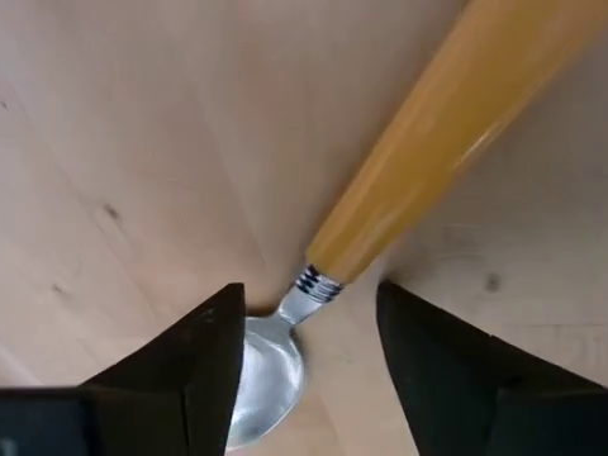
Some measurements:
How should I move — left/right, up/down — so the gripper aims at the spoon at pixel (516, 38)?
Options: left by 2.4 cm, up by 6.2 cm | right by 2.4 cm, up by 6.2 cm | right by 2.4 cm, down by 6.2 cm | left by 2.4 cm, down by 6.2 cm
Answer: right by 2.4 cm, up by 6.2 cm
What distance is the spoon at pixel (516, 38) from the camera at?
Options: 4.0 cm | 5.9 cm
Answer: 5.9 cm
